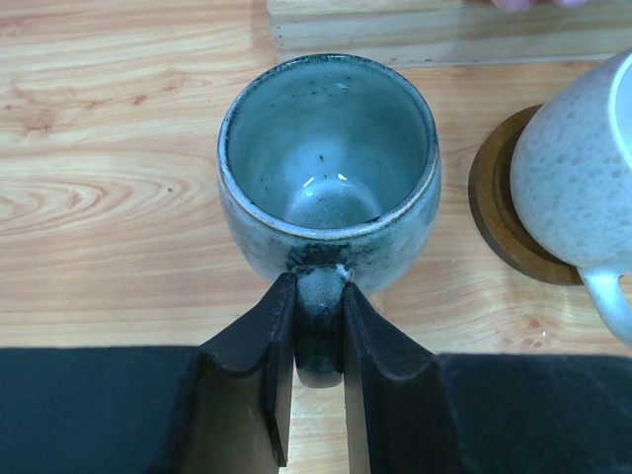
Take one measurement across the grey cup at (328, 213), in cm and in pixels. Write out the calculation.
Physical size ≈ 8.3 cm
Opposite edges: (244, 254), (439, 161)
Size in pixels = √((439 − 244)² + (254 − 161)²) = 216 px
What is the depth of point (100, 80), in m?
0.262
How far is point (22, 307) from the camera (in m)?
0.231
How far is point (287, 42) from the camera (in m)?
0.227
